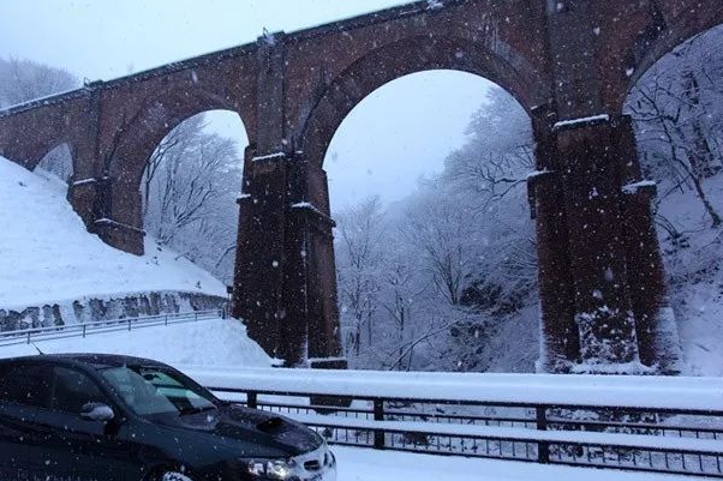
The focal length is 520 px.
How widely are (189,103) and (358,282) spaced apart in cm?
1661

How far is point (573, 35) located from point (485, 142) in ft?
51.5

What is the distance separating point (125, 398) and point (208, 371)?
18.3ft

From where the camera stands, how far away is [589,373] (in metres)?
15.4

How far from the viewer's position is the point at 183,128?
4259 centimetres

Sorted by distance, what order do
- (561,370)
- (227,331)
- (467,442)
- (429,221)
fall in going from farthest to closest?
(429,221) → (227,331) → (561,370) → (467,442)

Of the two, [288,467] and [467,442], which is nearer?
[288,467]

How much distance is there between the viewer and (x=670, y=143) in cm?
2446

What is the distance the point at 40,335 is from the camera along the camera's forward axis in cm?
1845

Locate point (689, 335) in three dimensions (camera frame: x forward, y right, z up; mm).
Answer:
(18636, 11183, -3285)

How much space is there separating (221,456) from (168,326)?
17.1 metres

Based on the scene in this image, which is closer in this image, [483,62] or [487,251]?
[483,62]

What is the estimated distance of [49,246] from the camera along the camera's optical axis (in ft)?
80.8

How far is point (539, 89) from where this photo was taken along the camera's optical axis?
1935cm

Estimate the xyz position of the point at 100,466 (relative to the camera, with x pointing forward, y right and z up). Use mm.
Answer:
(4393, -2351, -2032)

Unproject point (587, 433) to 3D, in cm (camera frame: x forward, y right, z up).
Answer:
(719, 305, -263)

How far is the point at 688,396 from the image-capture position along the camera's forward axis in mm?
6820

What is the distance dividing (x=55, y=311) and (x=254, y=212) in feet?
29.7

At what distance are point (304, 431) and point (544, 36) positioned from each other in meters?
18.5

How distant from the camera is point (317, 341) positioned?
20736mm

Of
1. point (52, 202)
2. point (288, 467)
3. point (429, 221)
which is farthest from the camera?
point (429, 221)

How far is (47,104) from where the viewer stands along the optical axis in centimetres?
3098

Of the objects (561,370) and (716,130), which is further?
(716,130)
